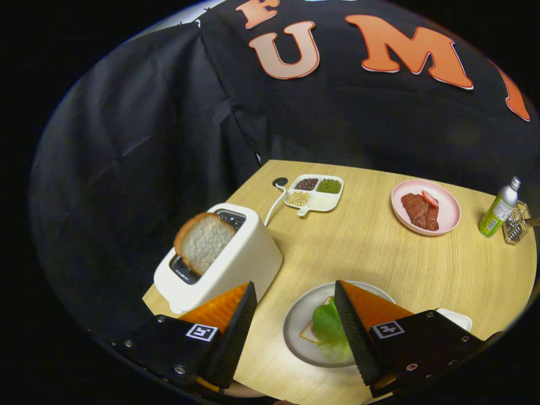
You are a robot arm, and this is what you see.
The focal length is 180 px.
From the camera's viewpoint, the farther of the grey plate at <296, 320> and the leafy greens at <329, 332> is the grey plate.
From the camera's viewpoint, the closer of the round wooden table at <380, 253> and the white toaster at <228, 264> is the white toaster.
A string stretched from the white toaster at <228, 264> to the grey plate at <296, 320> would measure 16.8 centimeters.
